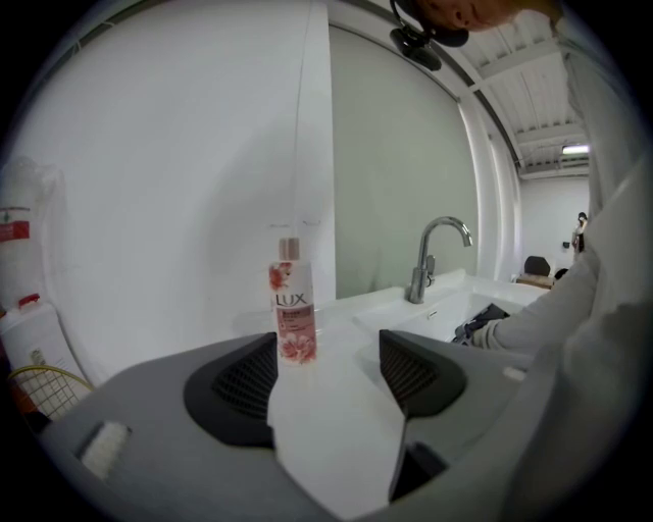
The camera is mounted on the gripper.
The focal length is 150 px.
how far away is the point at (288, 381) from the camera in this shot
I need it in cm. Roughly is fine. 20 cm
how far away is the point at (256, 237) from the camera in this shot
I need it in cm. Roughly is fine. 31 cm
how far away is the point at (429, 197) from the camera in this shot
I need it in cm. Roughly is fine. 71 cm
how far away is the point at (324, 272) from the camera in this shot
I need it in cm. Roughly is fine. 37 cm
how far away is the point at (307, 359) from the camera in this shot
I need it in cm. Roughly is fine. 24 cm
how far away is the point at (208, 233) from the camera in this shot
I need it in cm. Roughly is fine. 27 cm
